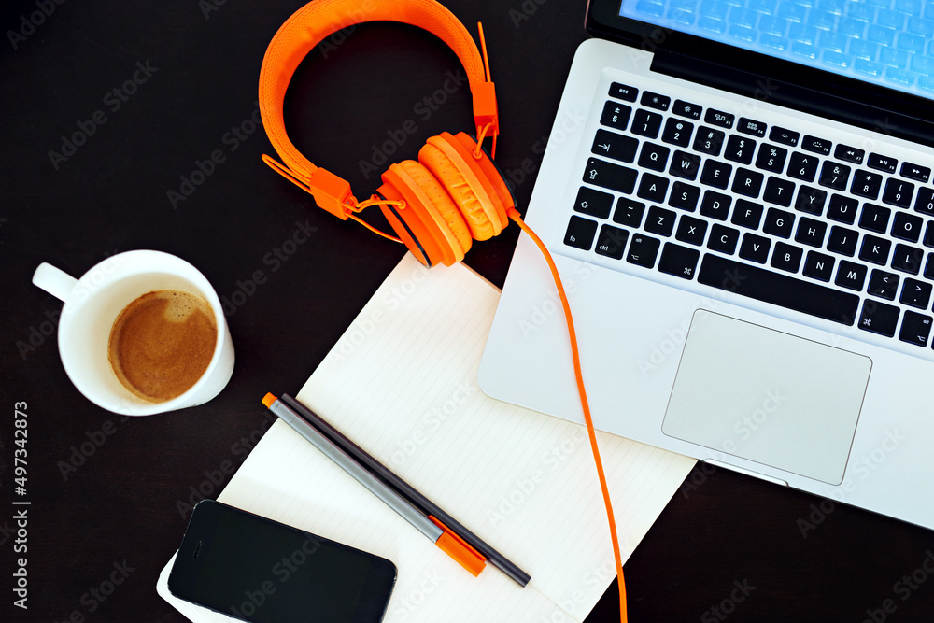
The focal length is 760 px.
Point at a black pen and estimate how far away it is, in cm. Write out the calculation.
Location: (406, 489)
Endpoints: (281, 396), (528, 583)
Apparent size = sqrt((528 - 281)^2 + (583 - 396)^2) = 310 px
Physical size ≈ 18.0 cm
Depth = focal length * physical size / apparent size = 760 * 18.0 / 310 = 44.1 cm
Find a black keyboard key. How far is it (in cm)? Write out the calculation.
Location: (778, 289)
Endpoints: (701, 266), (855, 311)
Apparent size = sqrt((855 - 701)^2 + (311 - 266)^2) = 160 px
Physical size ≈ 9.1 cm
Depth = focal length * physical size / apparent size = 760 * 9.1 / 160 = 43.2 cm
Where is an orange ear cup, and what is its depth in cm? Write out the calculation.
Location: (445, 199)
Endpoints: (410, 248), (480, 151)
Apparent size = sqrt((480 - 410)^2 + (248 - 151)^2) = 120 px
Physical size ≈ 6.7 cm
Depth = focal length * physical size / apparent size = 760 * 6.7 / 120 = 42.4 cm
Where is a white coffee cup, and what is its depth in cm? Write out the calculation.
Location: (104, 312)
Endpoints: (33, 275), (229, 379)
Apparent size = sqrt((229 - 33)^2 + (379 - 275)^2) = 222 px
Physical size ≈ 11.6 cm
Depth = focal length * physical size / apparent size = 760 * 11.6 / 222 = 39.7 cm
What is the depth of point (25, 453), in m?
0.449
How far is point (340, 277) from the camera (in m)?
0.458
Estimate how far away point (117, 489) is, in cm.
44.9
